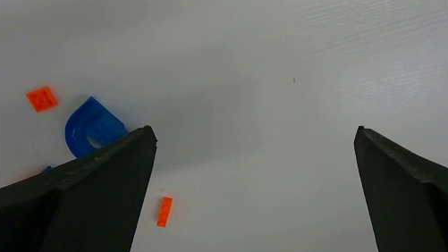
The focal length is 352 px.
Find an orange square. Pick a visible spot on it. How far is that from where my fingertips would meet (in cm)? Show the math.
Where the fingertips would meet: at (252, 135), depth ~ 14.9 cm
Orange square: at (42, 97), depth ~ 26.1 cm
Forward = object depth - fingertip depth = 26.1 - 14.9 = 11.2 cm
Right of the fingertips ~ -16.4 cm
Down from the fingertips ~ -1.4 cm
Distance = sqrt(forward**2 + right**2 + down**2) = sqrt(11.2**2 + (-16.4)**2 + (-1.4)**2) = 19.9 cm
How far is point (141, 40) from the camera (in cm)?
25.9
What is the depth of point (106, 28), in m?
0.253
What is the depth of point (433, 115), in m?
0.313
